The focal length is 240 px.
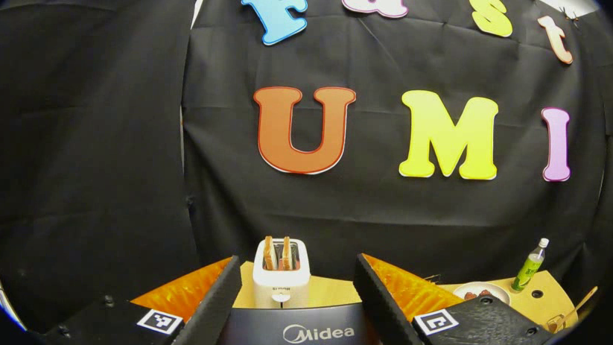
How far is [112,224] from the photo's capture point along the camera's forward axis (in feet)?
1.648

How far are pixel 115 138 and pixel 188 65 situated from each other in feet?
1.186

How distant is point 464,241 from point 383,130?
47.5 cm

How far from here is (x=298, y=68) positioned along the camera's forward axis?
2.121 ft

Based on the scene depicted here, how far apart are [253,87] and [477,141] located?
2.290ft

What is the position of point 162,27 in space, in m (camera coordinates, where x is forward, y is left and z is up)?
(0.513, 0.459, 0.521)

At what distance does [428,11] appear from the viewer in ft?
1.649

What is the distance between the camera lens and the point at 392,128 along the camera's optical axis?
619 millimetres

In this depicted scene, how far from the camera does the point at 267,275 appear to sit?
16.73 inches

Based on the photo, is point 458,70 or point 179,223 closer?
point 458,70

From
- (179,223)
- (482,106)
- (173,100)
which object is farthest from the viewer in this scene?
(179,223)

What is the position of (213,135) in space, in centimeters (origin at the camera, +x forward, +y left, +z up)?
(68.9, 28.9, 12.7)

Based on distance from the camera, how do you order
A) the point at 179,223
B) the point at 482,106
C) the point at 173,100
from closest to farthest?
the point at 482,106 < the point at 173,100 < the point at 179,223

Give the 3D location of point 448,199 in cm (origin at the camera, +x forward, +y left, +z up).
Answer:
(60.2, -41.2, -9.1)

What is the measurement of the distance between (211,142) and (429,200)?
2.234 feet

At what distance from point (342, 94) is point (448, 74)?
32.7 centimetres

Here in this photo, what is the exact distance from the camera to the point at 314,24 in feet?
1.993

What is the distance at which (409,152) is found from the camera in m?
0.615

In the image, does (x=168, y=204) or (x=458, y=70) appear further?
(x=168, y=204)

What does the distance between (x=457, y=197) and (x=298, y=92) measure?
587mm

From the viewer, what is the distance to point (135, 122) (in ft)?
1.769

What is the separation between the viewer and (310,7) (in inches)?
23.58
